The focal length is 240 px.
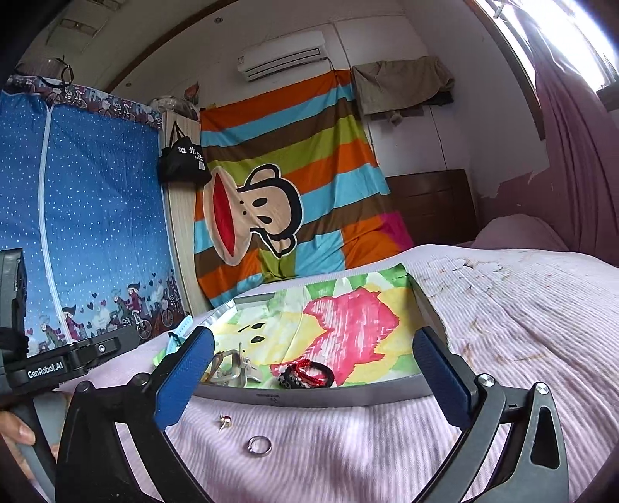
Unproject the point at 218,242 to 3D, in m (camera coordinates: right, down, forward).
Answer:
(-0.557, -0.112, 1.359)

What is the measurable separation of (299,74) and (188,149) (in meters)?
1.17

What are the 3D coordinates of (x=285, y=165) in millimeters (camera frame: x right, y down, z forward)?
(-174, -653, 1536)

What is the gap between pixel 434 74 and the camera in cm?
113.8

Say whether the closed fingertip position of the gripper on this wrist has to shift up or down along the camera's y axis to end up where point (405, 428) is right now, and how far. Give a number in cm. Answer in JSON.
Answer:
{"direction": "down", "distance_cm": 8.2}

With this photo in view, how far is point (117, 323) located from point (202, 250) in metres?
0.75

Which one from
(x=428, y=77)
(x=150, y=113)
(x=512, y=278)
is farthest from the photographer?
(x=428, y=77)

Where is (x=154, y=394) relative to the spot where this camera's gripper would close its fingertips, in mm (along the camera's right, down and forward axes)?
(-52, 7, -74)

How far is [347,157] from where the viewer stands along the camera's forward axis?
1422 millimetres

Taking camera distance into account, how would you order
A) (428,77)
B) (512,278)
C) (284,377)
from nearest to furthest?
(284,377), (512,278), (428,77)

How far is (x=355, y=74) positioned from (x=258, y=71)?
33.07 inches

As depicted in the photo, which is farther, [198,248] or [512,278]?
[198,248]

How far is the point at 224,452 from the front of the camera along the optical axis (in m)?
0.14

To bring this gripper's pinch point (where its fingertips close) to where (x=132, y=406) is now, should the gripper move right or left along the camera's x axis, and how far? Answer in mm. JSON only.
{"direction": "left", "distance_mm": 58}

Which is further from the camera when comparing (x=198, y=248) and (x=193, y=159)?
(x=198, y=248)

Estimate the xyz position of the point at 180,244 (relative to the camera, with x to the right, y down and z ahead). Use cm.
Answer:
(-78.2, -9.9, 127.0)

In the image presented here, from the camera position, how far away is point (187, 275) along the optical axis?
130.2cm

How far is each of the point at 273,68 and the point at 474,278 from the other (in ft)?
7.02

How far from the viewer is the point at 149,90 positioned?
6.342 feet

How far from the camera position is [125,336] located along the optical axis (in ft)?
0.41

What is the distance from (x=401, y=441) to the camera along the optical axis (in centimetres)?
11.6

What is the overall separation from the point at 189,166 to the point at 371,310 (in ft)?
4.21

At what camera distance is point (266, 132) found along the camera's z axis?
1525 millimetres

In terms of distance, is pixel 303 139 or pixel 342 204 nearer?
pixel 342 204

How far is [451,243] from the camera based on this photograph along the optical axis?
1398mm

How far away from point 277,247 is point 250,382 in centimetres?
119.3

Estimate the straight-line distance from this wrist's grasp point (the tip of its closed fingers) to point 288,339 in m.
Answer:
0.21
